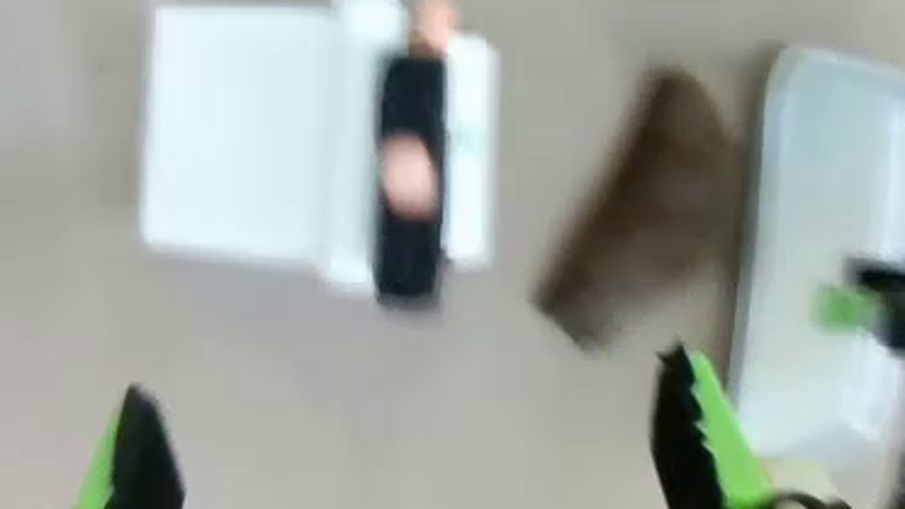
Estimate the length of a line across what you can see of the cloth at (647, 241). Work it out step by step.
True size ~ 17.1 cm
Edge pixels: (592, 347), (718, 107)
Apparent size = sqrt((718 - 592)**2 + (347 - 107)**2) = 271 px
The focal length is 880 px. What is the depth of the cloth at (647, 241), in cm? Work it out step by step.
Depth = focal length * true size / apparent size = 880 * 17.1 / 271 = 55.5 cm
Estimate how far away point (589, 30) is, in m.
0.505
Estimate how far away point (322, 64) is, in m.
0.333
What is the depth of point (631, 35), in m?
0.526
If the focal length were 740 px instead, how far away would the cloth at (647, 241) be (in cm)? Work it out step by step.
Depth = focal length * true size / apparent size = 740 * 17.1 / 271 = 46.7 cm
